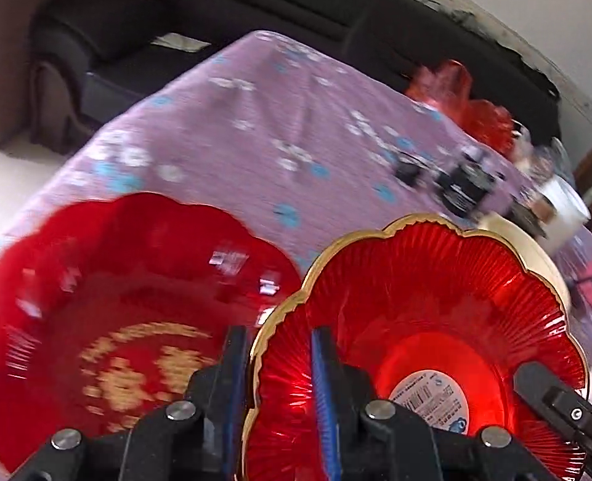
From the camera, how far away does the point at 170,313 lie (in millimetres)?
228

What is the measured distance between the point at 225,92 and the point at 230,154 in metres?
0.114

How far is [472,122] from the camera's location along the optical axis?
117.0 centimetres

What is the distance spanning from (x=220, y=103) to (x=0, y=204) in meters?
1.073

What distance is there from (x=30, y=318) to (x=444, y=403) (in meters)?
0.210

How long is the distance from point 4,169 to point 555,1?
2381mm

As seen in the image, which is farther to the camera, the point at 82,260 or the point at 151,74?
the point at 151,74

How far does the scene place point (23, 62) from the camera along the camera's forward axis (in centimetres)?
93.6

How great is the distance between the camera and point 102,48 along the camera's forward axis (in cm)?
94.8

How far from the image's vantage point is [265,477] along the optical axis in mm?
94

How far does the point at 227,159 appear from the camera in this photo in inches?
13.59

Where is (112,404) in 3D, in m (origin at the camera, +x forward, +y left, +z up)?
(0.180, 0.102, -0.092)

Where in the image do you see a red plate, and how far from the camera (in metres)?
(417, 365), 0.148 metres

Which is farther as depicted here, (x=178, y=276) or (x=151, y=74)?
(x=151, y=74)

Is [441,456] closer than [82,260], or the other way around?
[441,456]

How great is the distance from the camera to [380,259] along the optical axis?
0.142 meters

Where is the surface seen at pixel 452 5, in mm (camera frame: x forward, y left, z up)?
(1322, -694, 1019)

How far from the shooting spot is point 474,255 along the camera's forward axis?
0.155m
